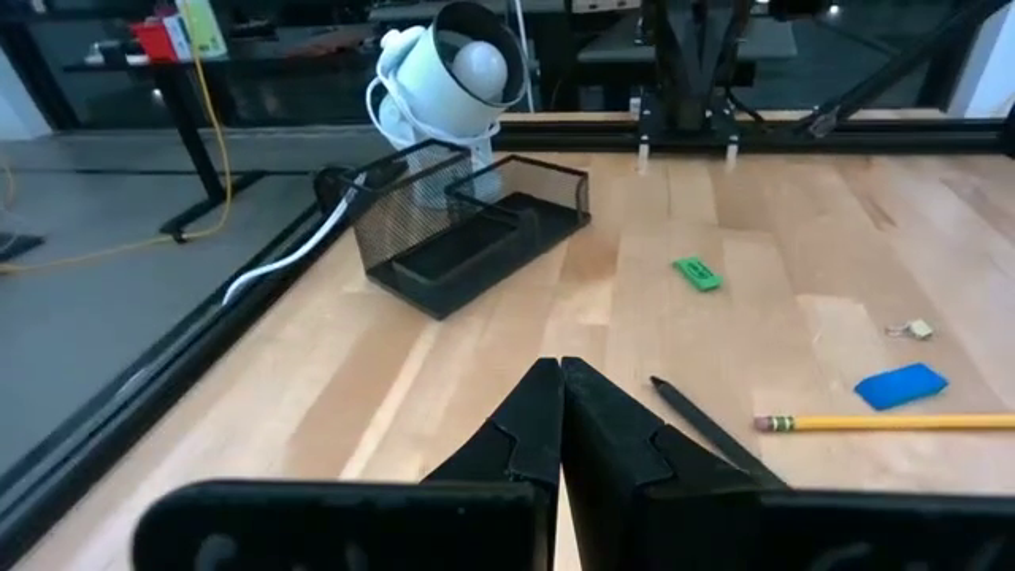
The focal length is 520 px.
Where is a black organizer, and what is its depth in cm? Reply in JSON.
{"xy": [452, 224], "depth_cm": 49.0}
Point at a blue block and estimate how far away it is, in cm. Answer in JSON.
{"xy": [896, 387], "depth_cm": 31.2}
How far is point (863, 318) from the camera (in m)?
0.373
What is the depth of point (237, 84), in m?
3.444
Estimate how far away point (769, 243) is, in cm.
46.4
